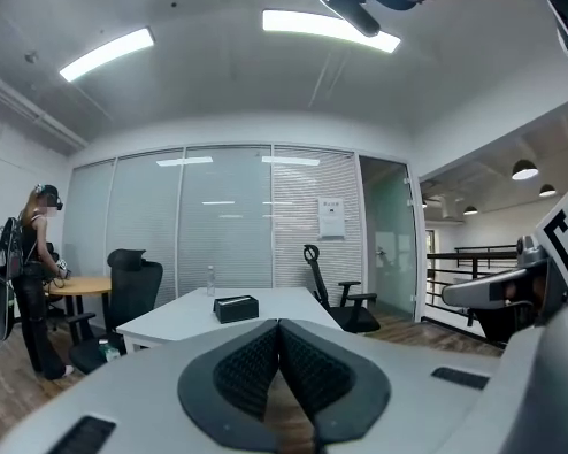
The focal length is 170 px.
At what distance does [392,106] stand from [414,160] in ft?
3.304

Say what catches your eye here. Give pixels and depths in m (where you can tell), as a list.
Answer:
- tissue holder [235,308]: 0.763 m
- wooden table [83,284]
- small bottle [210,279]: 1.212 m

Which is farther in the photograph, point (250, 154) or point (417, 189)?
point (417, 189)

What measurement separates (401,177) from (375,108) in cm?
117.0

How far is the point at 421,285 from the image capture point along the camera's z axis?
201.2cm

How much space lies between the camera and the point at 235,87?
2065 millimetres

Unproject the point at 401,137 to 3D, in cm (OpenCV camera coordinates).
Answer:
(186.0, -143.3, 231.9)

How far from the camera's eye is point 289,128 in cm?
209.1

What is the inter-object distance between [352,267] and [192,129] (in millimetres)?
2643

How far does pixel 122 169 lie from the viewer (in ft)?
5.735

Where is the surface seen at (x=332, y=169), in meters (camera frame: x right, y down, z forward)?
(0.606, -0.716, 2.079)

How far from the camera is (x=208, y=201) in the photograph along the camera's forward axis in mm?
1839

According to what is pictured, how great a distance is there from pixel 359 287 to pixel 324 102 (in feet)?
8.367

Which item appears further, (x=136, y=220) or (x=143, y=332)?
(x=136, y=220)

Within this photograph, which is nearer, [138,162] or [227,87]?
[138,162]

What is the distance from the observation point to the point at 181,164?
1.857 m

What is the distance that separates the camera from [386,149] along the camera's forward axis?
7.359 feet

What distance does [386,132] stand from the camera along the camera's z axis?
2.286 m
